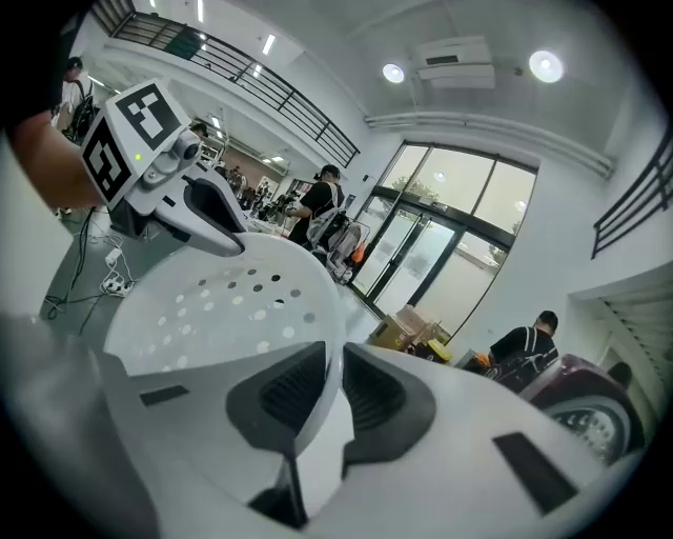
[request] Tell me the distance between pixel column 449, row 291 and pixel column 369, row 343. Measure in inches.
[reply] Roughly 66.7 inches.
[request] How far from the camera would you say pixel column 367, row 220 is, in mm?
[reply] Estimated at 4107 millimeters.
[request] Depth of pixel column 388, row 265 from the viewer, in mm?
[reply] Somewhere near 3414 millimeters.
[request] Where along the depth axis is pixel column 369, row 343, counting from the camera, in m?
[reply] Pixel column 369, row 343 sits about 2.205 meters away.
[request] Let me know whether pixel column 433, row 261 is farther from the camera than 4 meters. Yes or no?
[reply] No
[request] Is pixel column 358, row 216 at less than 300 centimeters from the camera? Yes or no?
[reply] No
